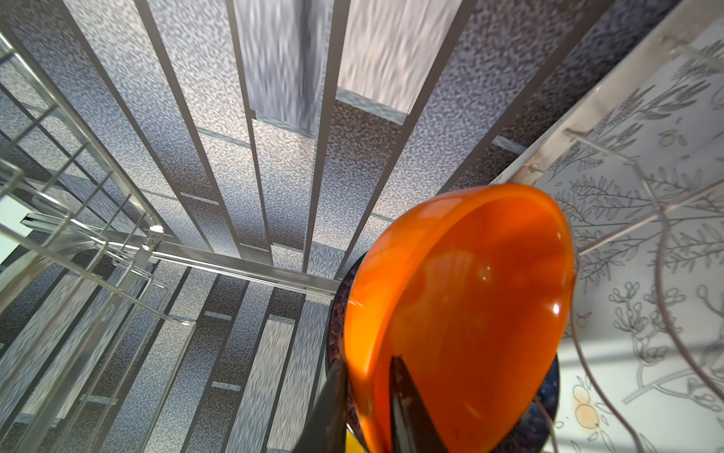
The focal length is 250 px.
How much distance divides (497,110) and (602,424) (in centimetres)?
23.7

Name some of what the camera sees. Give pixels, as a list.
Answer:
- orange bowl (470,313)

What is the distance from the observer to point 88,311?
0.643 m

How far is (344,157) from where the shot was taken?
0.342 meters

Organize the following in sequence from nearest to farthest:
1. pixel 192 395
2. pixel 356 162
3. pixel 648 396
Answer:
pixel 648 396, pixel 356 162, pixel 192 395

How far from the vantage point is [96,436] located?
0.553 meters

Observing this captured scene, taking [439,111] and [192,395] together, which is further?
[192,395]

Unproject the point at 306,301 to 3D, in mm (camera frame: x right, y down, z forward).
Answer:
(-183, 211, 791)

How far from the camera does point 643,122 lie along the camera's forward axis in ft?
0.492

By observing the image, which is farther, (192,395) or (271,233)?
(192,395)

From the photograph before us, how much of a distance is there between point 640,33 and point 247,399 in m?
0.874

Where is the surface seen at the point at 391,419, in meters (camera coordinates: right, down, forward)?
(0.008, 0.056, 0.079)

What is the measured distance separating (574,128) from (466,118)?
0.095 metres

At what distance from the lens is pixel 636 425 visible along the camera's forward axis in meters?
0.121

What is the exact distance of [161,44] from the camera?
25.8 cm

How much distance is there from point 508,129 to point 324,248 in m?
0.430

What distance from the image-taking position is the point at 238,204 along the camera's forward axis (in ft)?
1.620

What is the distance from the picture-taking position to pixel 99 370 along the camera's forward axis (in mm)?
598
